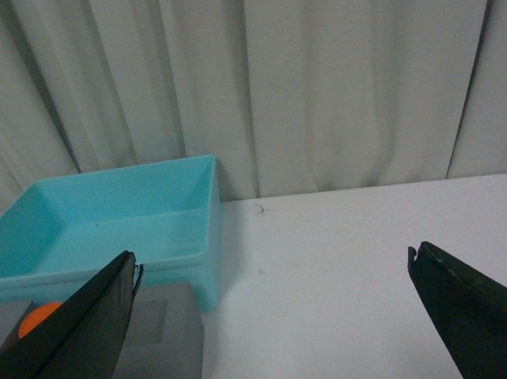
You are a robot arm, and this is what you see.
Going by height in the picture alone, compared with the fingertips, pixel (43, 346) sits lower.
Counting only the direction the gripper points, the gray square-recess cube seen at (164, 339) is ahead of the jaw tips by 11.5 cm.
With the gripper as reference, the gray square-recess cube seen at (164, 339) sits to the left.
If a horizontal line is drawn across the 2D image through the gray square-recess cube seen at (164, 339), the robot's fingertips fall above it.
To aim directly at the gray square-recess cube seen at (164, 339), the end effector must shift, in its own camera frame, down.
